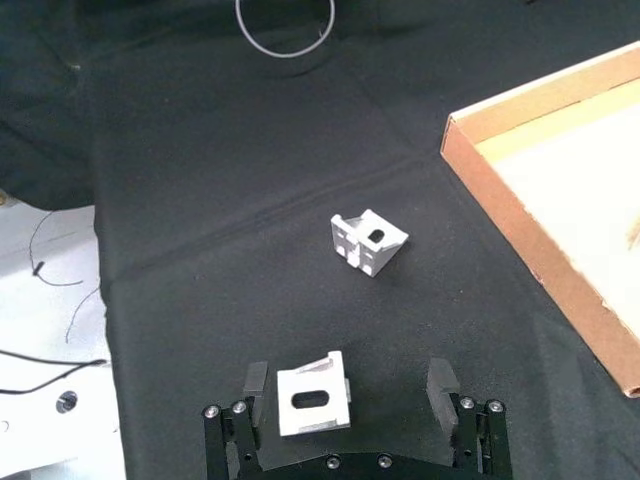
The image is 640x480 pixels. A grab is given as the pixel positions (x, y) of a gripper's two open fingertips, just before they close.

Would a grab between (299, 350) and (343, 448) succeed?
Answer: Yes

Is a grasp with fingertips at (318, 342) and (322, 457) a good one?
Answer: Yes

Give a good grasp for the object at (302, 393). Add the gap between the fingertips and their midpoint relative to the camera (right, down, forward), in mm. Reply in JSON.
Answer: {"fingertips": [[319, 334], [329, 466]], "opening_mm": 70, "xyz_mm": [3, 87, 220]}

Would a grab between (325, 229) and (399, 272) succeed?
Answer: Yes

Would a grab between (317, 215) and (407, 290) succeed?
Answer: Yes

